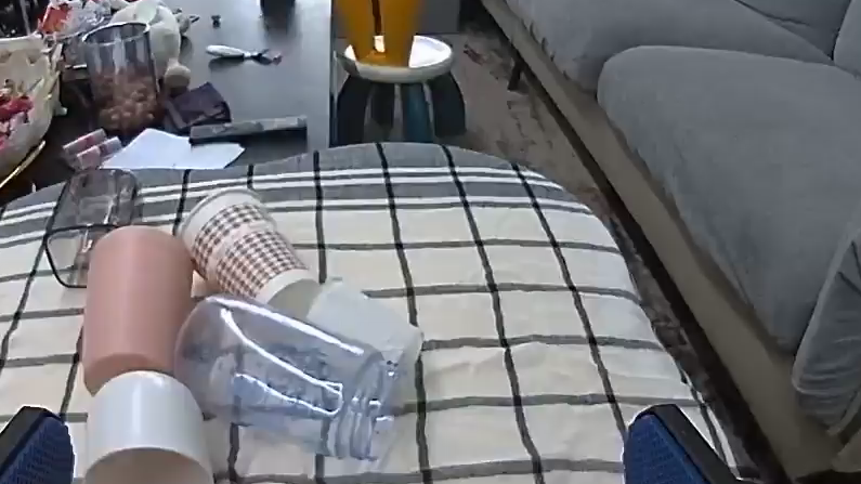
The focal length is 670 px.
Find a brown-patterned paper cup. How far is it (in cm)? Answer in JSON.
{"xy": [232, 236], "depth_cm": 44.1}
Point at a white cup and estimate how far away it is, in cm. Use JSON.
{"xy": [148, 461], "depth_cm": 30.1}
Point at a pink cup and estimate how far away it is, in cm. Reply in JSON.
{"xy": [142, 271], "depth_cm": 41.1}
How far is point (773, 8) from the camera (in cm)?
133.8
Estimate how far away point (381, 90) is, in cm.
152.6
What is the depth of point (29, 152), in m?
0.751
